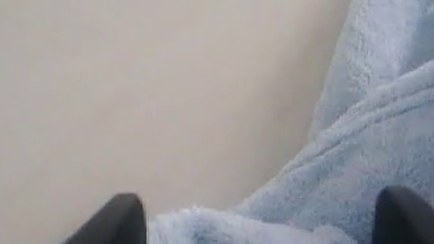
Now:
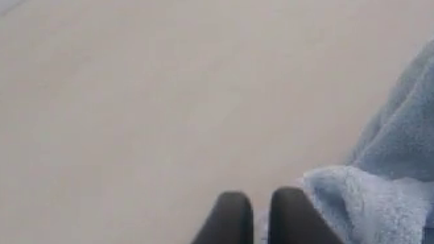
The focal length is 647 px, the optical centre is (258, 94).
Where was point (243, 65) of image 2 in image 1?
out of view
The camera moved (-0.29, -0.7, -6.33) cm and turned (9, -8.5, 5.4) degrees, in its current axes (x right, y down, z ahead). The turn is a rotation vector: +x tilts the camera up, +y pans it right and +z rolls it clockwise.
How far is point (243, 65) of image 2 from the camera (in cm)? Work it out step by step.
In image 1: out of view, so can't triangulate
Estimated depth: about 45.0 cm
